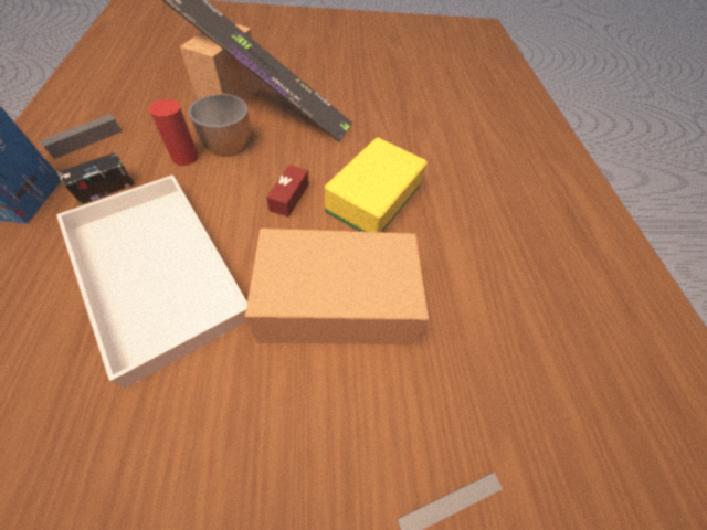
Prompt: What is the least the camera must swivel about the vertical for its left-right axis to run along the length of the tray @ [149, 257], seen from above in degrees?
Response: 55

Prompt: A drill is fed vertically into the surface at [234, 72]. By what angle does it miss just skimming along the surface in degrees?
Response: 0

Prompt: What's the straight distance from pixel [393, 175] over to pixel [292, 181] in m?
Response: 0.103

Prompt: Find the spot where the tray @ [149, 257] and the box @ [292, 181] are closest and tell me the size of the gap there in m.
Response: 0.065

